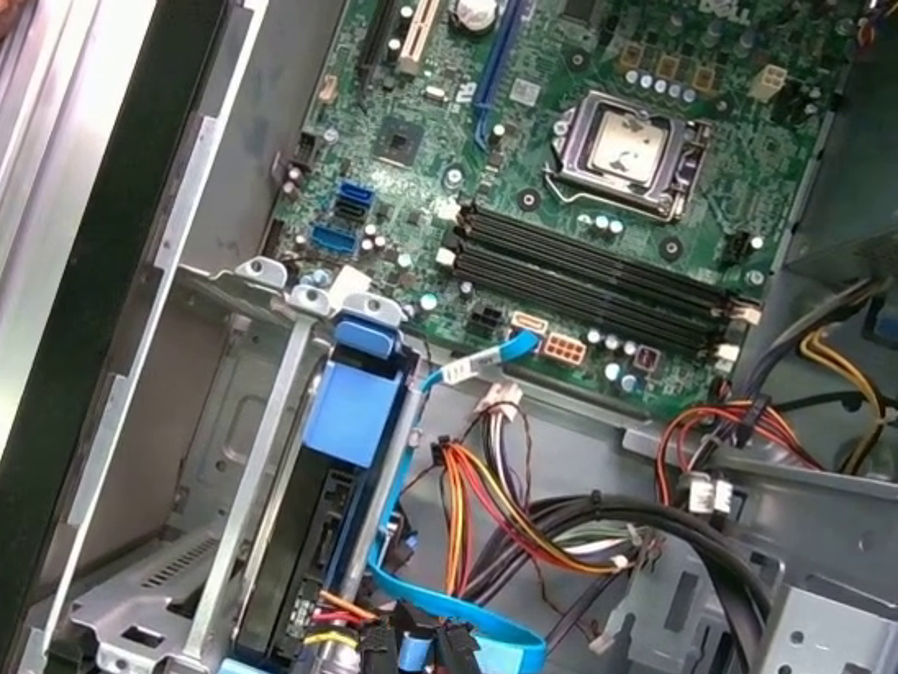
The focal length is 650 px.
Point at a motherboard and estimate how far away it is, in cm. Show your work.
Pixel: (575, 173)
Opposite edges: (329, 60), (792, 223)
Apparent size = sqrt((792 - 329)^2 + (223 - 60)^2) = 491 px
Physical size ≈ 25.2 cm
Distance = focal length * physical size / apparent size = 650 * 25.2 / 491 = 33.4 cm
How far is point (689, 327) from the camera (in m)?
0.32
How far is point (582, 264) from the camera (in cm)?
32.3
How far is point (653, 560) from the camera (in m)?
0.28
